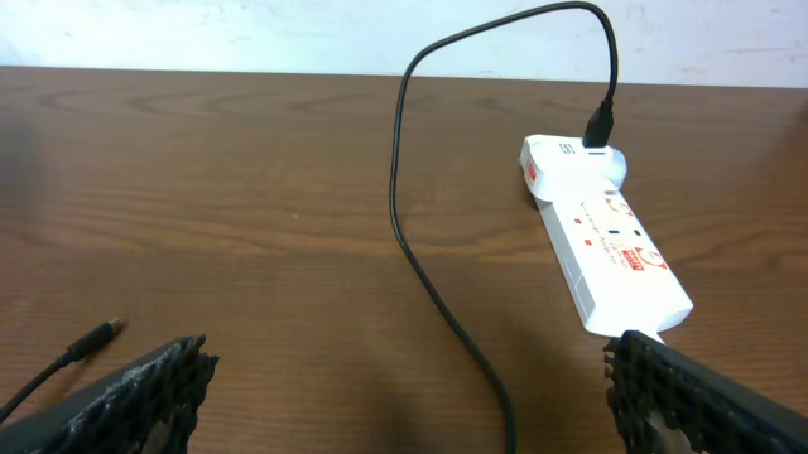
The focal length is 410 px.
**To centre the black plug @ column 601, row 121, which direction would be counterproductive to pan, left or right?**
Left

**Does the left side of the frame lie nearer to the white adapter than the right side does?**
No

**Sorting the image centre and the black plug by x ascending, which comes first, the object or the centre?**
The centre

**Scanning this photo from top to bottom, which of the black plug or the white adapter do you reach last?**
The white adapter

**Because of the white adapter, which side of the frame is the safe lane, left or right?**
Left

